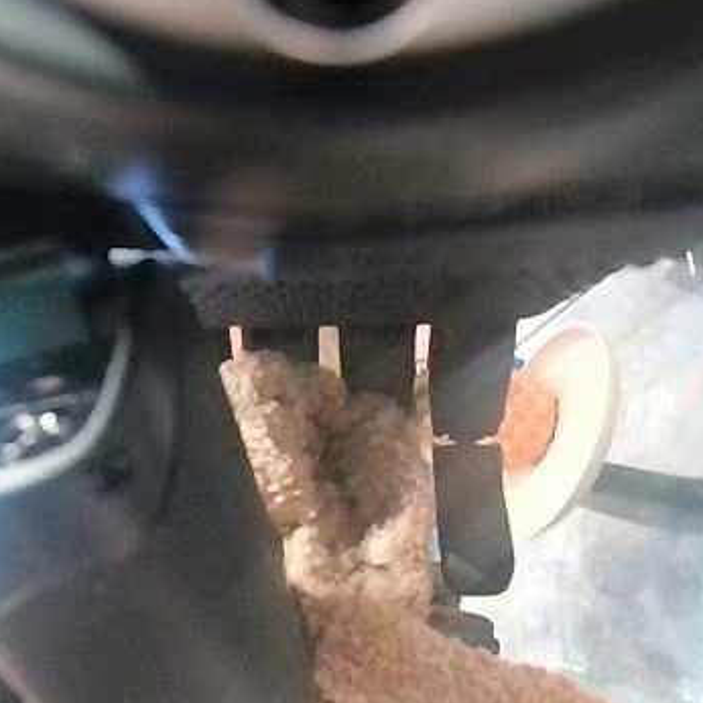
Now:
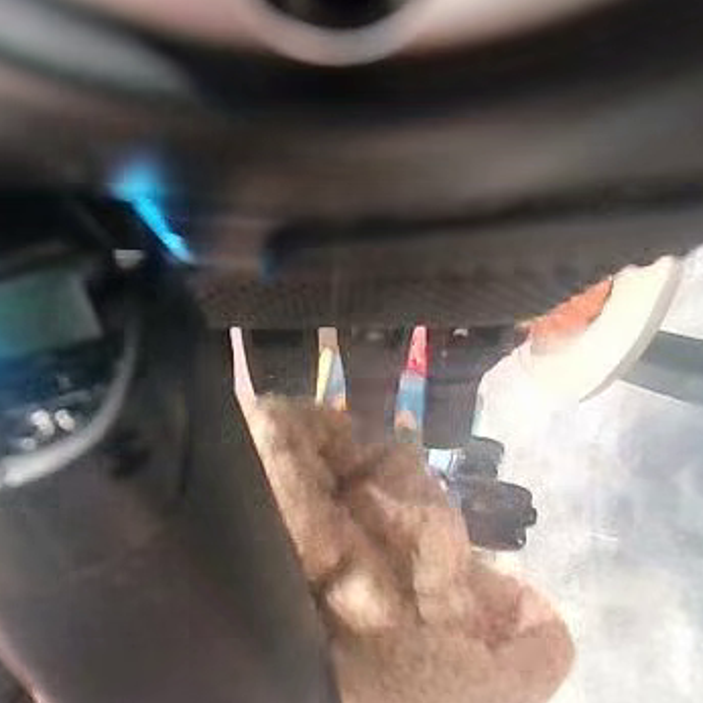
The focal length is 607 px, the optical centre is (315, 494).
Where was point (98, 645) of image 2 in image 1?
on the gripper
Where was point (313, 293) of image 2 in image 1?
on the gripper
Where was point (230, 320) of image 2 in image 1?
on the gripper
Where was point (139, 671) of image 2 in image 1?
on the gripper
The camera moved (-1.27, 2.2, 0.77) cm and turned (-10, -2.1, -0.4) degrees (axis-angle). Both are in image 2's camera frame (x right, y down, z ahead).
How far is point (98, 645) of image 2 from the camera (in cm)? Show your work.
Match in image 1: it moves with the camera, so can't triangulate
Depth by eye ≈ 6.5 cm
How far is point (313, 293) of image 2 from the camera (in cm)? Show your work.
Match in image 1: it moves with the camera, so can't triangulate
Depth by eye ≈ 6.6 cm
